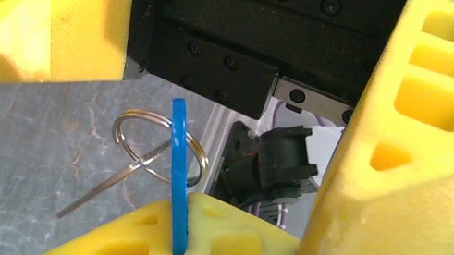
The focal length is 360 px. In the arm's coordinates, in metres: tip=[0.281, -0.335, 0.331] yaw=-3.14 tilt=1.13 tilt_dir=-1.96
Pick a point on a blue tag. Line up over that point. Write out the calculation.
Blue tag: pixel (179, 109)
Going straight down, the gripper lands at: (185, 214)
Gap right in the image: about -0.025 m
Gap up in the image: about 0.011 m
Image right, in the arm's axes = (cos(yaw), sin(yaw)) = (cos(-3.14), sin(-3.14)) = (-1.000, -0.002)
Image up, in the arm's axes = (-sin(yaw), cos(yaw)) = (0.002, -1.000)
Move = gap right * image right + gap up * image up = -0.025 * (-1.000, -0.002) + 0.011 * (0.002, -1.000) = (0.025, -0.011) m
New position = tip + move = (0.281, -0.335) + (0.025, -0.011) = (0.306, -0.346) m
Length of the move = sqrt(0.025^2 + (-0.011)^2) = 0.027 m
Lined up to begin with (within 0.02 m)? 0.027 >= 0.02, so no
